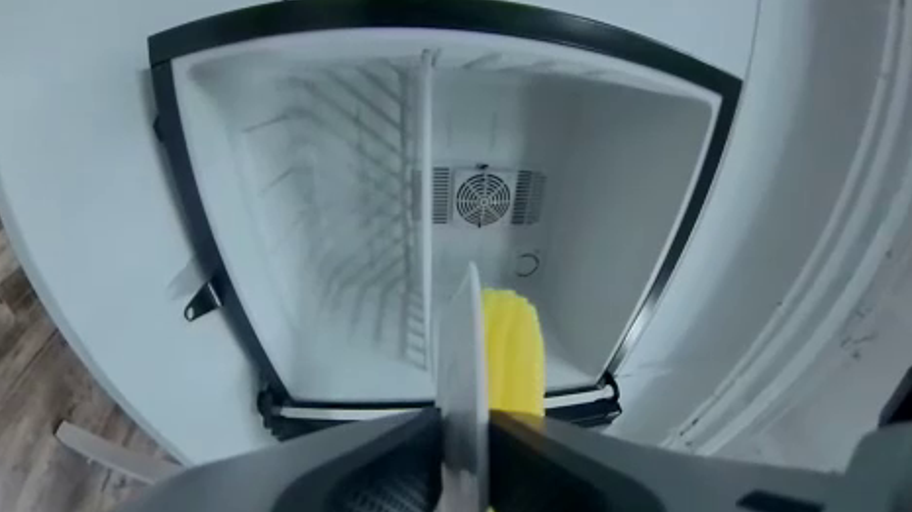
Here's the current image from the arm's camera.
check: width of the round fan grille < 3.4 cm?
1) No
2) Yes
1
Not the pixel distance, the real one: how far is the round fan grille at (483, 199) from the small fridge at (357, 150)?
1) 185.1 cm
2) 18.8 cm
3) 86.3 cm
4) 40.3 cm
2
